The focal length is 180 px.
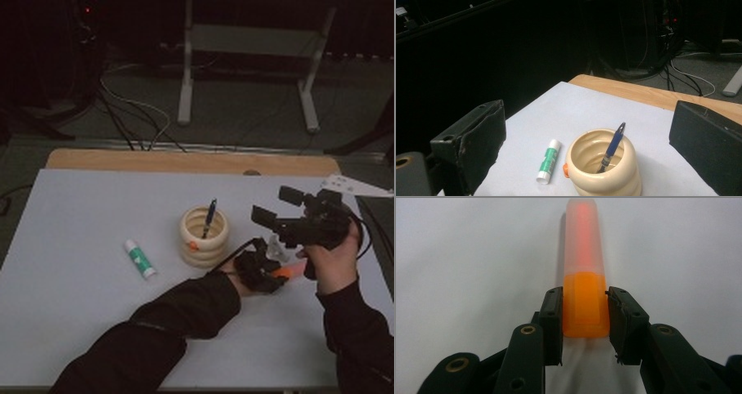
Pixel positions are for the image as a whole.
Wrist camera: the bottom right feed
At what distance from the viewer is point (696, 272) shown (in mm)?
129

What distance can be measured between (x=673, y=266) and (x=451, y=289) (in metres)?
0.160

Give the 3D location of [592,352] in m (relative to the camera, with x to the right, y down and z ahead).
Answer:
(0.014, 0.032, 0.102)

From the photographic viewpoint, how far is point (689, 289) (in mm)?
122

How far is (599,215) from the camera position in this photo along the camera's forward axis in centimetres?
15.8

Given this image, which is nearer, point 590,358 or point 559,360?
point 559,360

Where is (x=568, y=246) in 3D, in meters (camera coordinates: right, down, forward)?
(0.000, -0.030, 0.107)

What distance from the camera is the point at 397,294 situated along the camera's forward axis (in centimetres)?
11.9

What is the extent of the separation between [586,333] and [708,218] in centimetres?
16.2

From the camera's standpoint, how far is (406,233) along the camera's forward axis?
5.74 inches

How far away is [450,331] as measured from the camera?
0.352ft

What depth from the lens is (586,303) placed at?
0.280 ft

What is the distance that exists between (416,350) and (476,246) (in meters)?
0.082

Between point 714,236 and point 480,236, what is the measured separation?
0.639 feet

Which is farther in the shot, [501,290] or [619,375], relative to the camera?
[501,290]

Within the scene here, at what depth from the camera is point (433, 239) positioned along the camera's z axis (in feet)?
0.470

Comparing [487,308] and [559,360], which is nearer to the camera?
[559,360]
